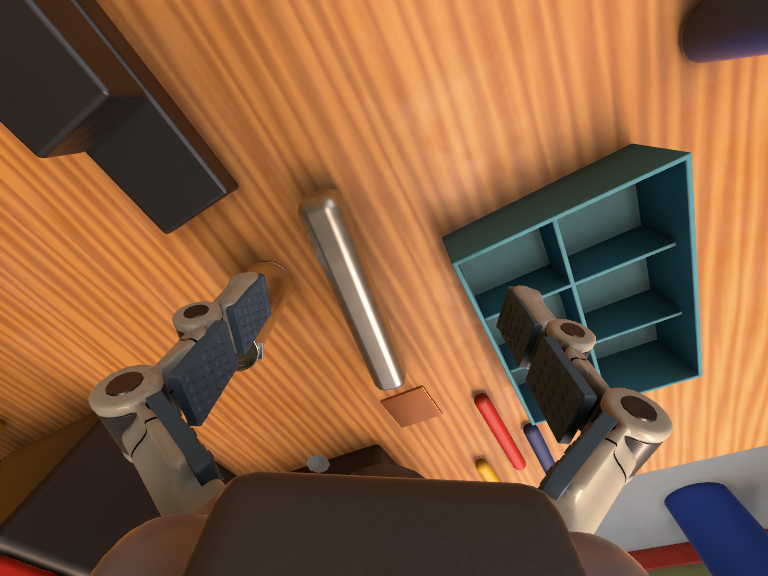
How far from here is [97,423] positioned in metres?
0.30

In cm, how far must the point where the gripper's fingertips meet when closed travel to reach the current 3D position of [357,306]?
8.6

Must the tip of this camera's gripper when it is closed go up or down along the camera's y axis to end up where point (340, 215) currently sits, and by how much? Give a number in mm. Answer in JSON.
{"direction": "up", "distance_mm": 51}

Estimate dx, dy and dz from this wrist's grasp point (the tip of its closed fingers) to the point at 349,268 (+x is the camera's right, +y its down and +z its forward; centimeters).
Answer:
(-2.4, -1.9, 6.8)

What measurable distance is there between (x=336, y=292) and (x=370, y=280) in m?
0.03

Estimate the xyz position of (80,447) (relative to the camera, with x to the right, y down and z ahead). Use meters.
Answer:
(-0.276, 0.145, 0.276)

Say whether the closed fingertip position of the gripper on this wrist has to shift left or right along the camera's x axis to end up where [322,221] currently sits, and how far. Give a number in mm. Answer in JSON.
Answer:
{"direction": "left", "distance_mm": 39}

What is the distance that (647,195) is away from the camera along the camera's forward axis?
0.640ft

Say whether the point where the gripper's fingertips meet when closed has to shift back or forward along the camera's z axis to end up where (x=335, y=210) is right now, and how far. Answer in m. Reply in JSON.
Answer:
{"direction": "forward", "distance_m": 0.050}

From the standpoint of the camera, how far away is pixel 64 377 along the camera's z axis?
0.31 meters

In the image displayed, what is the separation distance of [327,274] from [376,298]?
4.2cm

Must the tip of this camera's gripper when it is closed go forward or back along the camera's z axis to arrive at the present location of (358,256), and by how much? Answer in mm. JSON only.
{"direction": "forward", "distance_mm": 69}

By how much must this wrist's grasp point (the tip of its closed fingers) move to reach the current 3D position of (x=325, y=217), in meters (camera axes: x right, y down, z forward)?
(-0.037, -0.049, 0.049)

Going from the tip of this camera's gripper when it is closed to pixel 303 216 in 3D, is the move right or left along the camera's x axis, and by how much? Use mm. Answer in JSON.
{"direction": "left", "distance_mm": 51}

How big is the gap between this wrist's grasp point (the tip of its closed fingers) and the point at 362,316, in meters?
0.09

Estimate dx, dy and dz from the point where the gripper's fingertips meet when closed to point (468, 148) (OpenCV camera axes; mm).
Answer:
(54, -95, 55)

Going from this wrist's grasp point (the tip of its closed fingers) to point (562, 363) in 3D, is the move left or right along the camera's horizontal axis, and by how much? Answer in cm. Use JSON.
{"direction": "right", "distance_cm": 5.4}

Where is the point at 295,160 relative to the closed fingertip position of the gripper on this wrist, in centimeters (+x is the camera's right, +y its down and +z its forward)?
(-5.9, -8.9, 6.1)

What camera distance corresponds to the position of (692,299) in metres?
0.20

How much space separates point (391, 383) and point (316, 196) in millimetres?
166
